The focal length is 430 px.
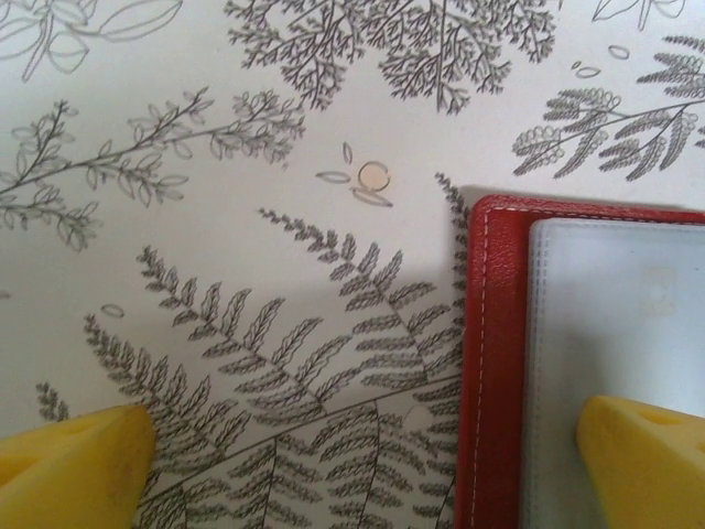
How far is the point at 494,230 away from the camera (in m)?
0.10

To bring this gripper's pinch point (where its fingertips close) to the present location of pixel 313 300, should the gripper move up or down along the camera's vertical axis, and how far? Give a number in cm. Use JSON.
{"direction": "up", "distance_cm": 2.6}

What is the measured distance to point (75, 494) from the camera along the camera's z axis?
0.07 m

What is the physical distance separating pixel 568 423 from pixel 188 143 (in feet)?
0.36

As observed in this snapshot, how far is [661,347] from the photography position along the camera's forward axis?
0.317 ft

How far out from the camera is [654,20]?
0.11 m

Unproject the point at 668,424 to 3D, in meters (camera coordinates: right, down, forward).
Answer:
(0.056, 0.029, 0.077)

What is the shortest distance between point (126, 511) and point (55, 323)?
4.4 cm

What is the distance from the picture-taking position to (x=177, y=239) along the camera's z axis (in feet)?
0.33

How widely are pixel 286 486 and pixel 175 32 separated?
4.36 inches

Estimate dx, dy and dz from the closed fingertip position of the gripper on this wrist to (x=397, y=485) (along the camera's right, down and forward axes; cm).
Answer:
(0.8, 1.7, 0.5)

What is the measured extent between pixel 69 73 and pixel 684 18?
155mm

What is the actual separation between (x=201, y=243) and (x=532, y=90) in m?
0.09

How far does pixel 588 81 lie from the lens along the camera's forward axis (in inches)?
4.27

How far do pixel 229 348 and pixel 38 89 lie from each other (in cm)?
7.6

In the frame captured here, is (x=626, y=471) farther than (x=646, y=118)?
No

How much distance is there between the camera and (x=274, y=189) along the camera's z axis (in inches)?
4.01

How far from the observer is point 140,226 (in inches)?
3.91

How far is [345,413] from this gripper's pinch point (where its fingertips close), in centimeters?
0.7

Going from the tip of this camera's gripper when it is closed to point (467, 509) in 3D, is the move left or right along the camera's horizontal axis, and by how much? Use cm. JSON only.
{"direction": "right", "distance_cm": 2.3}

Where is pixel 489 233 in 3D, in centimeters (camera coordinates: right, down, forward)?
(3.1, -0.7, 9.9)

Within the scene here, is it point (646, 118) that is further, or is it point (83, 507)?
point (646, 118)

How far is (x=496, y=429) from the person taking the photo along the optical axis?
0.316ft

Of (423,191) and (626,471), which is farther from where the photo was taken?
(423,191)

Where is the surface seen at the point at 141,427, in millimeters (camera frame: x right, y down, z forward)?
(-45, 34, 90)
